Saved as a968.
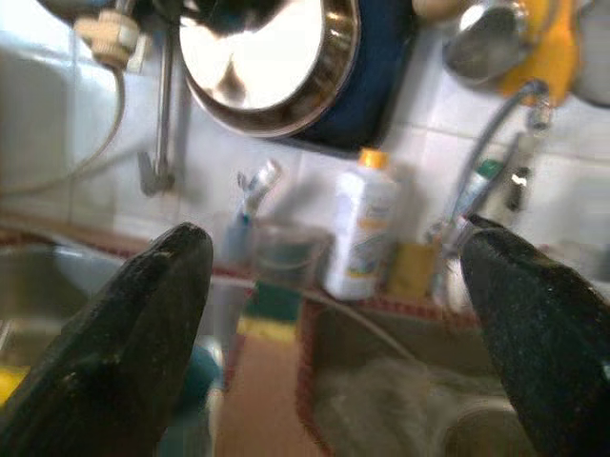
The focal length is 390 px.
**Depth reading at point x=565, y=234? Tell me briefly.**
Maybe 25.3 inches.

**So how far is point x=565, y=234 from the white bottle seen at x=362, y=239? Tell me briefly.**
14.2 inches

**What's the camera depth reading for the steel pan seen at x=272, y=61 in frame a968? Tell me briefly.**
Looks like 20.4 inches.

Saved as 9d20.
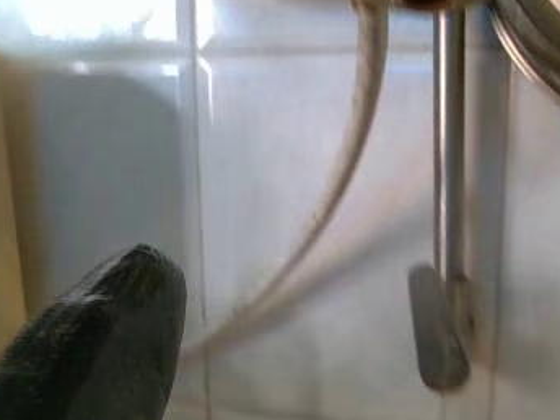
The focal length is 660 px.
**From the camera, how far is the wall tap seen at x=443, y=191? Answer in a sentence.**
That's 14.0 inches.

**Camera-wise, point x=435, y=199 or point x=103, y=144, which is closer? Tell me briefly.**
Closer: point x=435, y=199

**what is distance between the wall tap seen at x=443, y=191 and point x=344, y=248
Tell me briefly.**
Straight line: 3.2 inches.

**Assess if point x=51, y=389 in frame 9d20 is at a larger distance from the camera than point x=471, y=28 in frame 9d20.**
no

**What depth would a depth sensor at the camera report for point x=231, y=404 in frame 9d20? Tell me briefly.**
About 17.7 inches.

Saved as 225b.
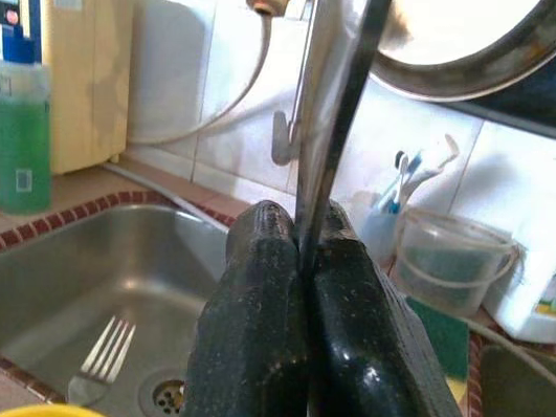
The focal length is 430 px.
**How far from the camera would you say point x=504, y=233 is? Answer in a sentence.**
That's 20.2 inches.

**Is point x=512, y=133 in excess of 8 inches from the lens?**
yes

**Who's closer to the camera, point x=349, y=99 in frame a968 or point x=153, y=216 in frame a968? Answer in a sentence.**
Point x=349, y=99 in frame a968 is closer to the camera.

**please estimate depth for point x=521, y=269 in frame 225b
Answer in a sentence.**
That's 18.2 inches.

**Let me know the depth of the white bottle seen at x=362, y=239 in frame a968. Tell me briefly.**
Close to 22.3 inches.

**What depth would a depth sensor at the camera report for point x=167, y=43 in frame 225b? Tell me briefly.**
About 25.0 inches.

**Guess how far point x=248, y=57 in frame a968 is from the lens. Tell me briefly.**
Estimated at 20.8 inches.

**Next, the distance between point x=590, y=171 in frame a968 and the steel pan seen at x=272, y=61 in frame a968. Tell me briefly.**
Around 20.8 inches, point to point.

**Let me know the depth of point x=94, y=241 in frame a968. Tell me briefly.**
Roughly 25.0 inches.

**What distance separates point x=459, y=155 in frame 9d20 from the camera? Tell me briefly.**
About 13.8 inches.

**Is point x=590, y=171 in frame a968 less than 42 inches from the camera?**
yes

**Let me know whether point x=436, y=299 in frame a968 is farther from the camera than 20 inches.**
yes

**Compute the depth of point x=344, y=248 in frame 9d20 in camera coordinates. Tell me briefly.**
Somewhere near 16.1 inches.

